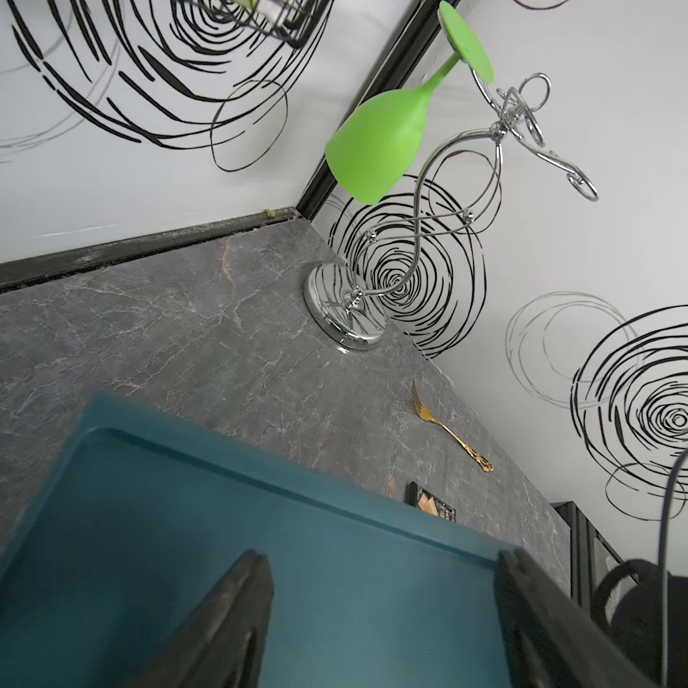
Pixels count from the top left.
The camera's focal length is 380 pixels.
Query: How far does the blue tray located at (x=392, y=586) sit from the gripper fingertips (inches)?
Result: approximately 2 inches
